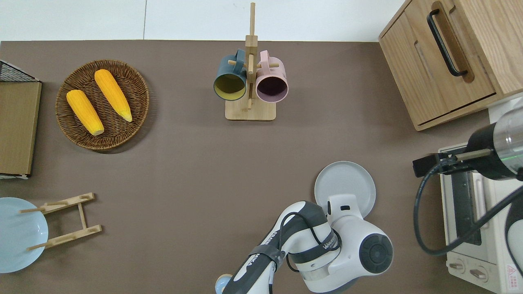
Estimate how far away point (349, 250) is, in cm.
51.2
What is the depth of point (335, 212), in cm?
64.1
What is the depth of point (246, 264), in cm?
47.5
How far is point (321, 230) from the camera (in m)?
0.53
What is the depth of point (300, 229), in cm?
51.4
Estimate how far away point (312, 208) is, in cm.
54.0
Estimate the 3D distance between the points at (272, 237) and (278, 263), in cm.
4.7
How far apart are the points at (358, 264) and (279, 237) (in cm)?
14.5
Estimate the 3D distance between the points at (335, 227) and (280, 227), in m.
0.15
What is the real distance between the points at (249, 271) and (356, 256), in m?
0.19
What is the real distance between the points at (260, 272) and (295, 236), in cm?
9.6
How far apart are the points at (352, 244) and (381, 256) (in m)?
0.05
